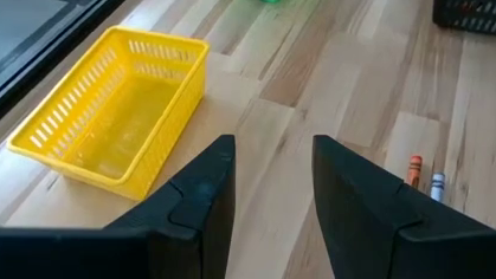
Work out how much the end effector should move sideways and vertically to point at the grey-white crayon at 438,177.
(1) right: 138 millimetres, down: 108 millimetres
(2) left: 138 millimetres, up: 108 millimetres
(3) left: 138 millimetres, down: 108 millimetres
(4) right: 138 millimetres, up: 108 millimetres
1
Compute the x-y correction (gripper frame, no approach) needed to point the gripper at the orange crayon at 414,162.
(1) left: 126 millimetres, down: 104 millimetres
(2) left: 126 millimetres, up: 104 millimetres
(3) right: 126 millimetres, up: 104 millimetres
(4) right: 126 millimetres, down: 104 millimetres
4
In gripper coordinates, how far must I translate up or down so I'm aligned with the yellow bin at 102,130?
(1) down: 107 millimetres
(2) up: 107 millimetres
1
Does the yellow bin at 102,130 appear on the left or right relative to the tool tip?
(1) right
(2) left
2
